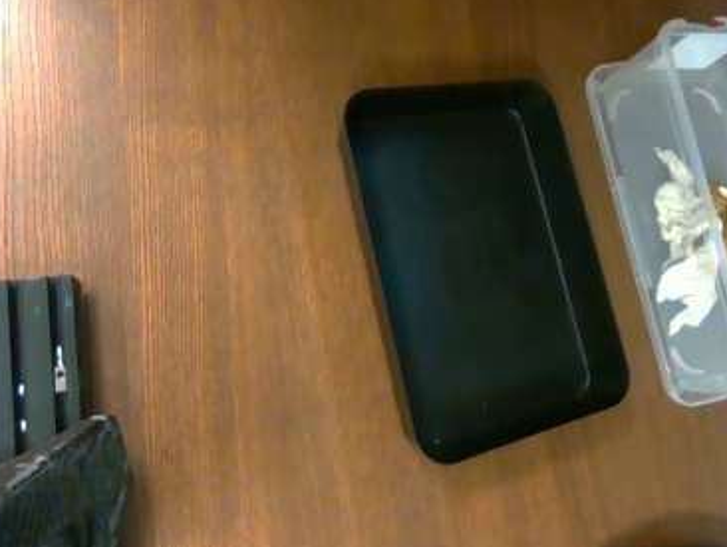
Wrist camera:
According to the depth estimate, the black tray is 50.6 cm from the camera.
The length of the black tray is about 27.9 cm.
